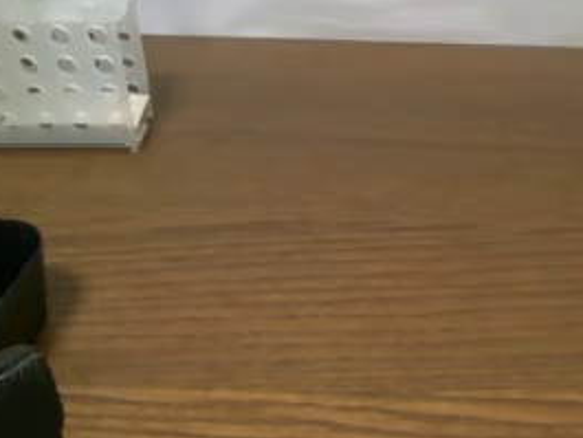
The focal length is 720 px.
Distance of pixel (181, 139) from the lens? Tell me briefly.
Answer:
In this image, the depth of pixel (181, 139) is roughly 19.2 inches.
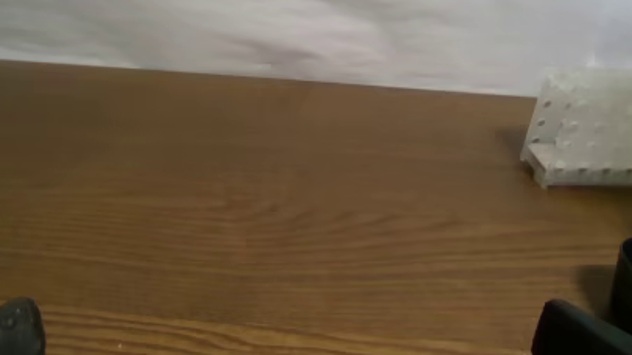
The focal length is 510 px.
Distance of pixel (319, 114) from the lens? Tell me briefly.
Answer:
In this image, the depth of pixel (319, 114) is roughly 21.9 inches.
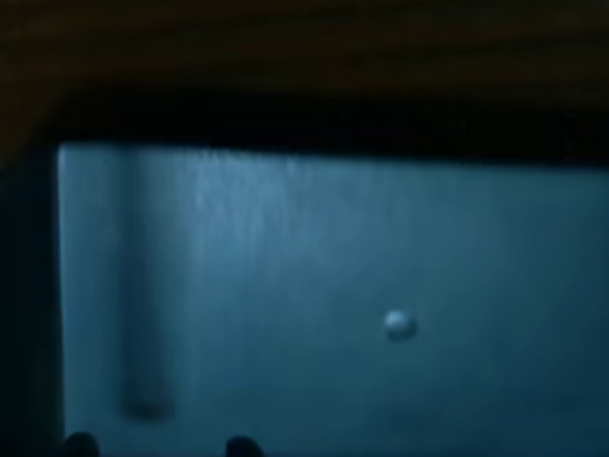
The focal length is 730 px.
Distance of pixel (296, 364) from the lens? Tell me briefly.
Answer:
In this image, the depth of pixel (296, 364) is roughly 7.2 inches.
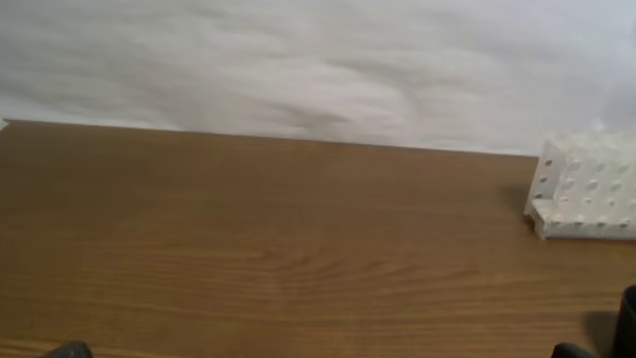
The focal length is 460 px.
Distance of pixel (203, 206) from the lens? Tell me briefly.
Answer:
In this image, the depth of pixel (203, 206) is roughly 18.9 inches.
